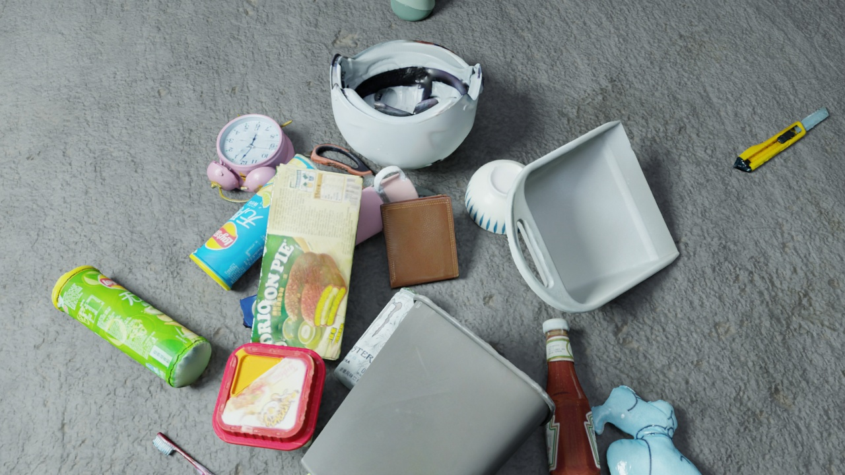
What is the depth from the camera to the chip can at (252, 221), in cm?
86.5
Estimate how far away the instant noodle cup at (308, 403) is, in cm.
72.5
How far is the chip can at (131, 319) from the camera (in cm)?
80.0
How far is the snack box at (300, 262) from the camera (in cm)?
79.0
